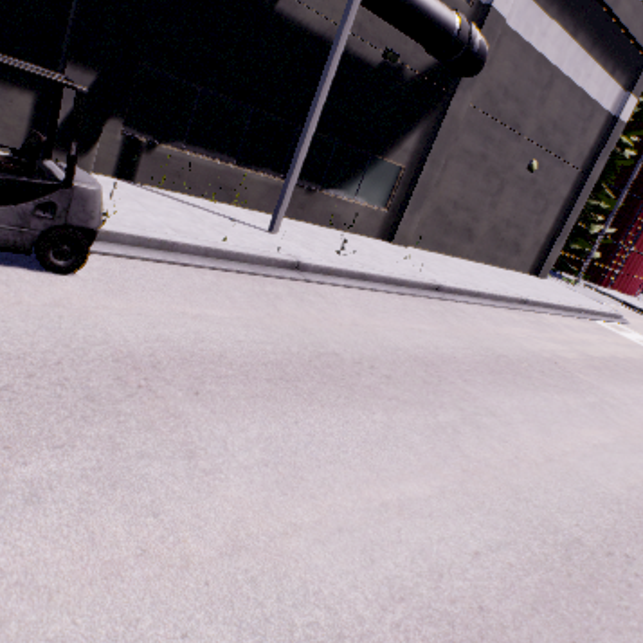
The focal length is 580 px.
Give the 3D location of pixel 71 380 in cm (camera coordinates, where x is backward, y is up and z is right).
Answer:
(-501, -52, -220)

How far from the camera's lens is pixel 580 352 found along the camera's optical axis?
49.7ft

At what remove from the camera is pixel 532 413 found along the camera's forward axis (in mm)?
8936

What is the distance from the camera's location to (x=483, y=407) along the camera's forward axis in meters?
8.34

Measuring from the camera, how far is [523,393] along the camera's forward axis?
9.74m

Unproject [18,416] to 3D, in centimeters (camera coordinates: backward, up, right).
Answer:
(-430, -72, -228)

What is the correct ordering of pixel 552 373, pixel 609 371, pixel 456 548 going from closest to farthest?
pixel 456 548 < pixel 552 373 < pixel 609 371

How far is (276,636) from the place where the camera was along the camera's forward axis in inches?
132

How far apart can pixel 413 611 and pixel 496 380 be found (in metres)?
6.39

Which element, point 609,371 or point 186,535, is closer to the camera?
point 186,535

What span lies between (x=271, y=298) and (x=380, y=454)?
4.24m

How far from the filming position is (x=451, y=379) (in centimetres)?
902

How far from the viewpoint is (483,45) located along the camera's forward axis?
15729 millimetres

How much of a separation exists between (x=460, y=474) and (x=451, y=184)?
15.5 metres

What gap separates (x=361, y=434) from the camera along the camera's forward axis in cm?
612

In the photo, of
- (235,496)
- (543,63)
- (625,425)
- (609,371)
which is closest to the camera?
(235,496)

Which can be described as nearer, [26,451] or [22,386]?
[26,451]

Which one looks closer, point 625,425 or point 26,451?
point 26,451

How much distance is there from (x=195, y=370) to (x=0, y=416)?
84.2 inches

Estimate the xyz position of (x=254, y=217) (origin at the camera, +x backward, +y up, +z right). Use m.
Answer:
(-14.35, 2.60, -1.67)

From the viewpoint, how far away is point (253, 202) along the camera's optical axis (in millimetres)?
15014

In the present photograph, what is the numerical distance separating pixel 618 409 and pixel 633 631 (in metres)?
7.16

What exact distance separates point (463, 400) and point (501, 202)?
52.7ft
